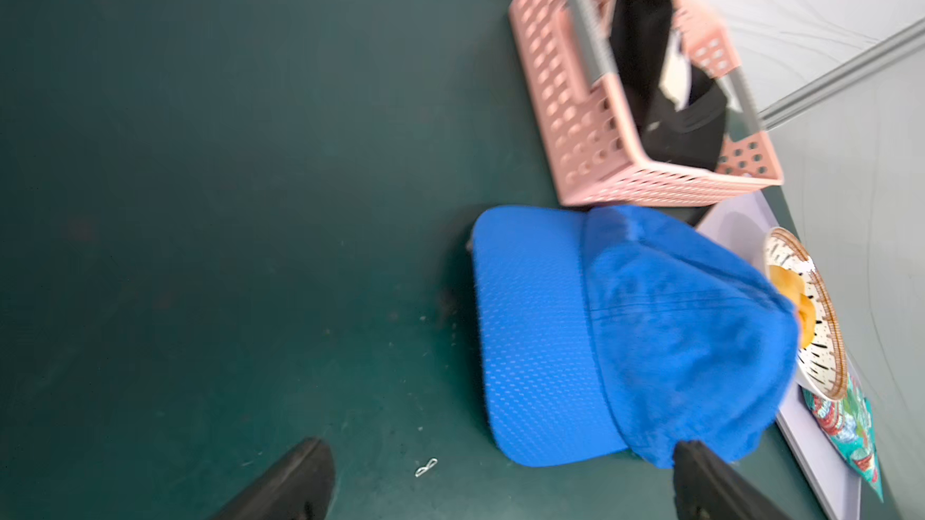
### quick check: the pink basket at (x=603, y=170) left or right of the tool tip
Right.

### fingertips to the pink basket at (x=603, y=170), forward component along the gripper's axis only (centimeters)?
19.3 centimeters.

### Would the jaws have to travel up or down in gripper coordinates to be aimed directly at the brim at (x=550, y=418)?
Down.

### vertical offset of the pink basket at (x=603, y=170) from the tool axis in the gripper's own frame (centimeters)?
2.7 centimeters up.

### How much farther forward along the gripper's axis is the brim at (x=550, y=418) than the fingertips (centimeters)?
8.5 centimeters.

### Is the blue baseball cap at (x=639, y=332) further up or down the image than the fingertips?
Up.

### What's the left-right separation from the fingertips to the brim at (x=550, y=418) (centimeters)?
2.9 centimeters right.

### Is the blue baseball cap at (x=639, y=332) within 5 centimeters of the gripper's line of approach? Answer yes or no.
No.

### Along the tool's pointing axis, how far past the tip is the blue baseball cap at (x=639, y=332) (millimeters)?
116 millimeters.

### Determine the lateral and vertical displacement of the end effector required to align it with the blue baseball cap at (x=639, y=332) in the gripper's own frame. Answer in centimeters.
8.6 centimeters right, then 5.0 centimeters down.

